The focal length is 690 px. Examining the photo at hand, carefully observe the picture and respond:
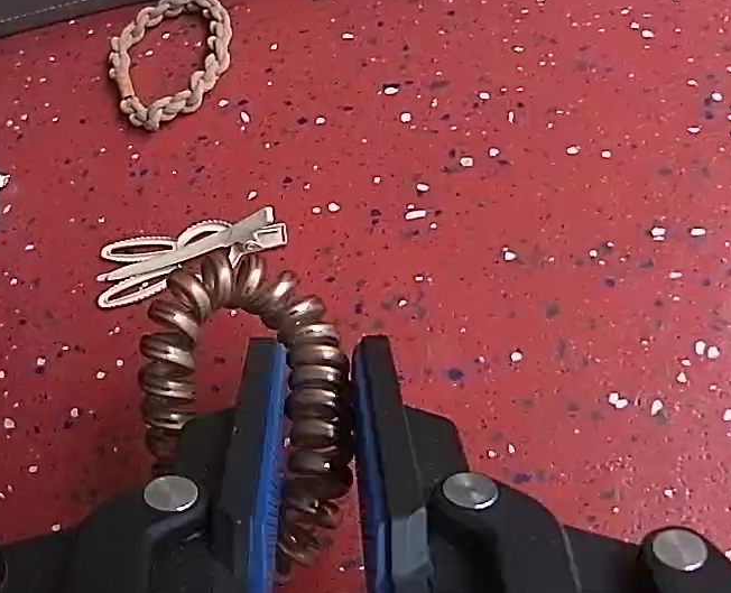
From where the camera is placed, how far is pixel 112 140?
8.26 inches

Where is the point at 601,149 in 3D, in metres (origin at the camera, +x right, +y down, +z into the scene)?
(0.063, -0.037, 0.171)

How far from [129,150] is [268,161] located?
0.050 meters

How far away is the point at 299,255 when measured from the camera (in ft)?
0.578

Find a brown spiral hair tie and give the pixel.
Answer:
[219,296]

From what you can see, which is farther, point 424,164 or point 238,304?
point 424,164

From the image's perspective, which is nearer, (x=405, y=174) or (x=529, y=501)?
(x=529, y=501)

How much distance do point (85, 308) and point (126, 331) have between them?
0.017 meters

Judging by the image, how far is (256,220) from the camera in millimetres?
171

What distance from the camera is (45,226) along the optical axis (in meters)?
0.199

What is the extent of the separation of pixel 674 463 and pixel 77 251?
16.8 centimetres

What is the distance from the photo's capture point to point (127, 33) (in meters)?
0.224

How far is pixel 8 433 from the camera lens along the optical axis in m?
0.169

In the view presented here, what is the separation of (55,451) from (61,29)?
17.7 centimetres

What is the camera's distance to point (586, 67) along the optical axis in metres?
0.184

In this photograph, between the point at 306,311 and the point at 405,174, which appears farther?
the point at 405,174

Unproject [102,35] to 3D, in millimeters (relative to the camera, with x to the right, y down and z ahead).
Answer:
(-101, -99, 238)

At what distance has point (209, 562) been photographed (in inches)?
2.83
